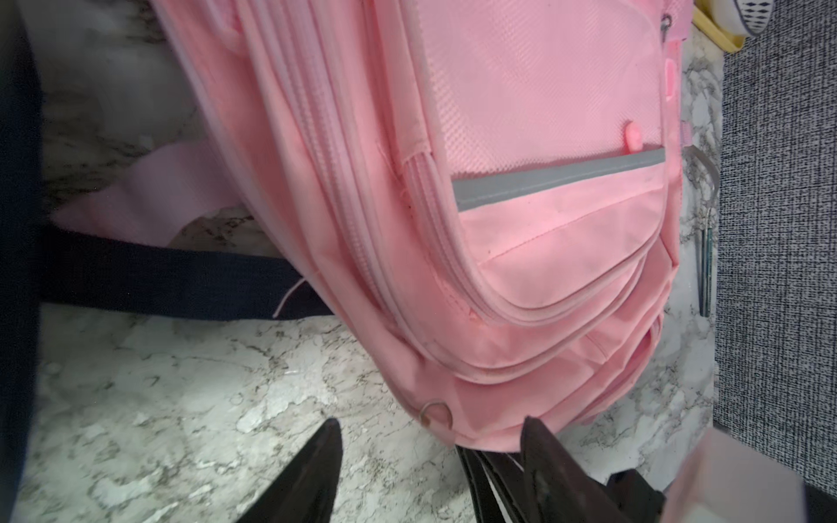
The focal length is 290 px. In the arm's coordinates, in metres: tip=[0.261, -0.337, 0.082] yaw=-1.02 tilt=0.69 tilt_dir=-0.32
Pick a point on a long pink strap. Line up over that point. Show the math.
Long pink strap: at (175, 186)
Where the gripper would land: (353, 361)
Offset right in the image ≈ -0.068 m
Offset up in the image ≈ 0.077 m
Image right, in the arm's axes = (cos(yaw), sin(yaw)) = (cos(-1.02), sin(-1.02)) = (0.523, -0.852)
Image up, in the arm's axes = (-sin(yaw), cos(yaw)) = (0.852, 0.523)
Move = offset right × image right + offset up × image up = -0.068 × (0.523, -0.852) + 0.077 × (0.852, 0.523) = (0.030, 0.098) m
New position = tip + move = (0.261, -0.337) + (0.030, 0.098) = (0.291, -0.239) m
Length of the move = √(0.030² + 0.098²) = 0.102 m
Lined up to begin with (within 0.02 m)? 0.102 ≥ 0.02, so no
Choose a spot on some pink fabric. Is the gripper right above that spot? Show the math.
Pink fabric: at (501, 303)
Where the gripper would land: (353, 361)
Offset right in the image ≈ 0.037 m
Offset up in the image ≈ 0.034 m
Image right, in the arm's axes = (cos(yaw), sin(yaw)) = (cos(-1.02), sin(-1.02)) = (0.523, -0.852)
Image up, in the arm's axes = (-sin(yaw), cos(yaw)) = (0.852, 0.523)
Move = offset right × image right + offset up × image up = 0.037 × (0.523, -0.852) + 0.034 × (0.852, 0.523) = (0.048, -0.014) m
New position = tip + move = (0.261, -0.337) + (0.048, -0.014) = (0.309, -0.351) m
Length of the move = √(0.048² + (-0.014)²) = 0.050 m
Lined up (within 0.02 m)? 0.050 ≥ 0.02, so no
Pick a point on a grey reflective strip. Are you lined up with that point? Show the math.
Grey reflective strip: at (478, 191)
Where the gripper would land: (353, 361)
Offset right in the image ≈ 0.028 m
Offset up in the image ≈ 0.074 m
Image right, in the arm's axes = (cos(yaw), sin(yaw)) = (cos(-1.02), sin(-1.02)) = (0.523, -0.852)
Image up, in the arm's axes = (-sin(yaw), cos(yaw)) = (0.852, 0.523)
Move = offset right × image right + offset up × image up = 0.028 × (0.523, -0.852) + 0.074 × (0.852, 0.523) = (0.078, 0.015) m
New position = tip + move = (0.261, -0.337) + (0.078, 0.015) = (0.339, -0.322) m
Length of the move = √(0.078² + 0.015²) = 0.079 m
Lined up (within 0.02 m)? 0.079 ≥ 0.02, so no
